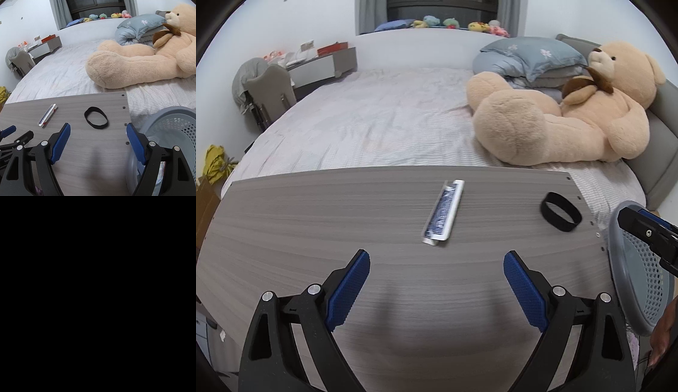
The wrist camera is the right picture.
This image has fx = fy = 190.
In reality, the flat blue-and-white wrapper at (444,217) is 0.027 meters wide.
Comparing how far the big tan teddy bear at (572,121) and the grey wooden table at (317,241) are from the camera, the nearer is the grey wooden table.
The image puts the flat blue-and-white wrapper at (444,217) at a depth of 0.196 meters.
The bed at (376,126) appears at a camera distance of 0.542 meters.
